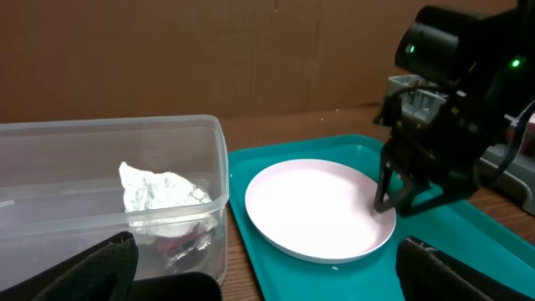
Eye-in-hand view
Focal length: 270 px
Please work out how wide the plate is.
181 mm
